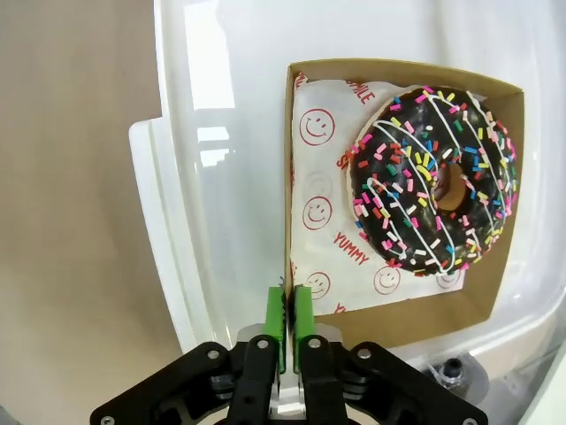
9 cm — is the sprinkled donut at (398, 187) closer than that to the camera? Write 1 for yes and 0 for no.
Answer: 0
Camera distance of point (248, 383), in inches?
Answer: About 3.5 in.
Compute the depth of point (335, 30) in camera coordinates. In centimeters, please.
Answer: Depth: 14.1 cm.
